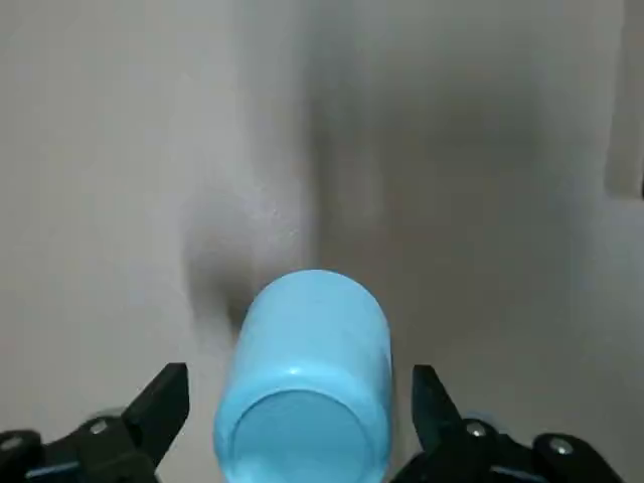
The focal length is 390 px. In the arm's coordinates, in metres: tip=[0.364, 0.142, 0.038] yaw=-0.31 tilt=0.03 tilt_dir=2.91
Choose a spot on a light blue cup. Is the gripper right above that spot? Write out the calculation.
Light blue cup: pixel (306, 347)
Going straight down, the gripper lands at: (303, 373)
Gap right in the image ~ 0.004 m
Gap up in the image ~ 0.024 m
Image right, in the arm's axes = (cos(yaw), sin(yaw)) = (cos(-0.31), sin(-0.31)) = (0.952, -0.305)
Image up, in the arm's axes = (-sin(yaw), cos(yaw)) = (0.305, 0.952)
Move = gap right * image right + gap up * image up = 0.004 * (0.952, -0.305) + 0.024 * (0.305, 0.952) = (0.011, 0.022) m
Target = tip + move = (0.364, 0.142) + (0.011, 0.022) = (0.375, 0.164) m
Length of the move = sqrt(0.011**2 + 0.022**2) = 0.025 m
Lined up (within 0.02 m)? 0.025 >= 0.02, so no
